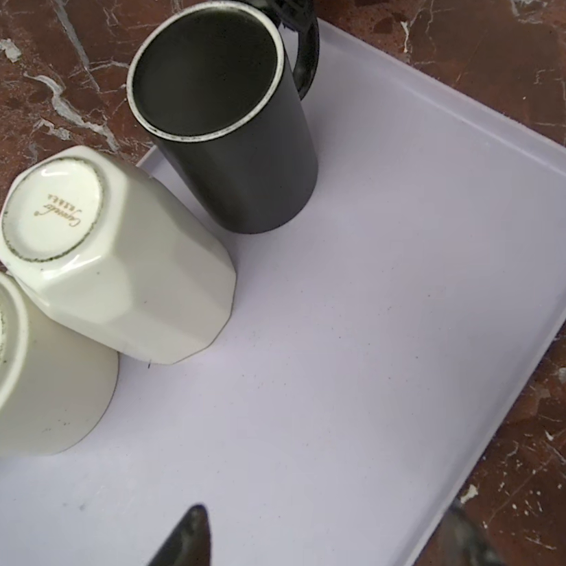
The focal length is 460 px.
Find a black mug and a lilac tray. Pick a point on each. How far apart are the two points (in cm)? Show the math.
Black mug: at (227, 133), depth ~ 21.5 cm
Lilac tray: at (390, 311), depth ~ 26.9 cm
Offset across the image ~ 11.8 cm
Depth offset = 26.9 - 21.5 = 5.4 cm
Total distance = sqrt(offset across the image**2 + depth offset**2) = sqrt(11.8**2 + 5.4**2) = 13.0 cm
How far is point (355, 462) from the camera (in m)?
0.245
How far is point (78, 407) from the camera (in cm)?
25.2
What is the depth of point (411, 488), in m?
0.236
